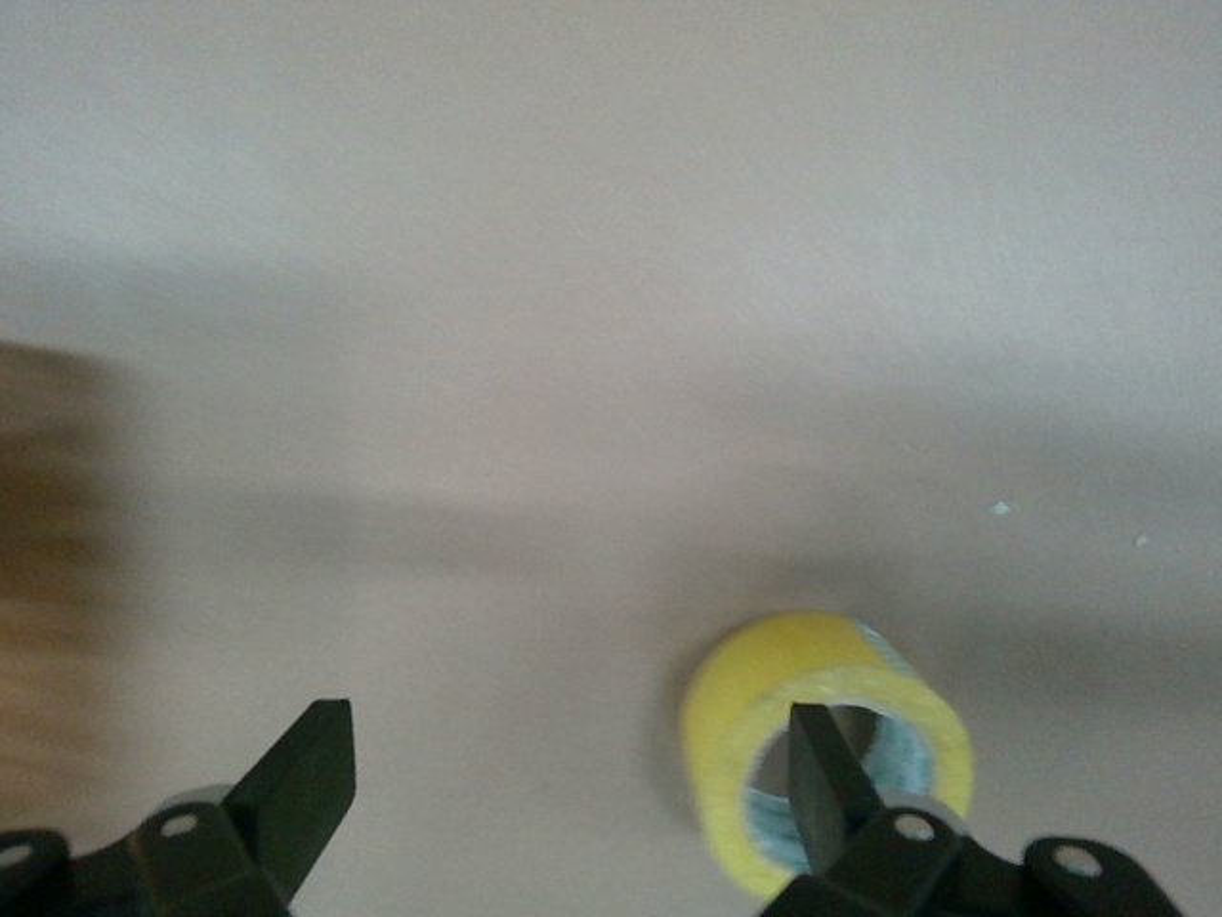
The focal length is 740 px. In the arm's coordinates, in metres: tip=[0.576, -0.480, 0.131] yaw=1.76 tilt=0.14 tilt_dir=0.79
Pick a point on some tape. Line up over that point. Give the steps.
Tape: pixel (762, 711)
Where the gripper would land: (563, 550)
Offset right in the image ≈ 0.070 m
Offset up in the image ≈ -0.049 m
Image right, in the arm's axes = (cos(yaw), sin(yaw)) = (cos(1.76), sin(1.76)) = (-0.188, 0.982)
Image up, in the arm's axes = (-sin(yaw), cos(yaw)) = (-0.982, -0.188)
Move = offset right * image right + offset up * image up = 0.070 * (-0.188, 0.982) + (-0.049) * (-0.982, -0.188) = (0.035, 0.078) m
Goal = tip + move = (0.576, -0.480) + (0.035, 0.078) = (0.611, -0.402) m
Distance to move = sqrt(0.035^2 + 0.078^2) = 0.085 m
Lined up to begin with (within 0.02 m)? 0.085 >= 0.02, so no
